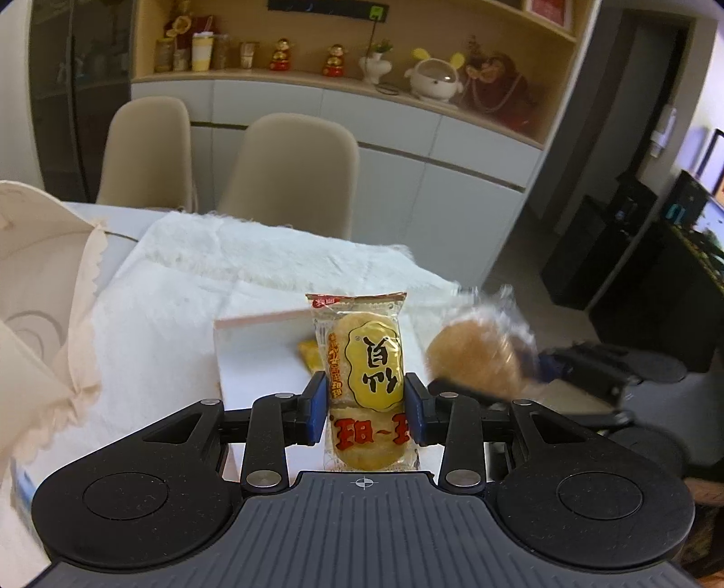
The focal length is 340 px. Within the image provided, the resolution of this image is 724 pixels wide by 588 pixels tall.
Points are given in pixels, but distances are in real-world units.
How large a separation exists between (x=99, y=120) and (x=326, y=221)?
1234 mm

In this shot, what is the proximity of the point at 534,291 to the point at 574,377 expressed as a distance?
2.240 meters

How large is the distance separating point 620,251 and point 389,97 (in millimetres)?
1782

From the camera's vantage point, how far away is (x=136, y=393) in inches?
13.31

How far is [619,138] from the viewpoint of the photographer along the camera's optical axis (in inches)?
80.52

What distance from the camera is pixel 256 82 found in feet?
3.290

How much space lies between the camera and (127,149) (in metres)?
0.981

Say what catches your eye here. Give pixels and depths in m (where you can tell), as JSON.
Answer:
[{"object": "yellow rice cracker packet", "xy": [364, 366], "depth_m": 0.130}, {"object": "white fluffy cloth", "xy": [189, 289], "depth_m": 0.475}, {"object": "beige fabric bag", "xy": [40, 272]}, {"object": "white box", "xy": [257, 357], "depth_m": 0.419}]

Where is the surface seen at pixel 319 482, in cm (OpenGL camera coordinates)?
(-0.9, -3.8, -6.1)

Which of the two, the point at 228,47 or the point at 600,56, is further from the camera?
the point at 600,56

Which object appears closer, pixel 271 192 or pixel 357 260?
pixel 357 260

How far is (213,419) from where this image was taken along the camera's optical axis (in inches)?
3.16

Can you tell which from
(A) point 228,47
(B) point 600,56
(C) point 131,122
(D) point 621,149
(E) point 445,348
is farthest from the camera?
(D) point 621,149

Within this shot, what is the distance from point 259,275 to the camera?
0.529 metres

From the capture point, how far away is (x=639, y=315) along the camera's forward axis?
5.379 feet

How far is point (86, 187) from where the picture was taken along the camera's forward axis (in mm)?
1222

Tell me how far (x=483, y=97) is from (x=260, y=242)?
120.4 centimetres

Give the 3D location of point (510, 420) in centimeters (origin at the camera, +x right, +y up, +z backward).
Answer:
(4.1, -3.5, -8.4)
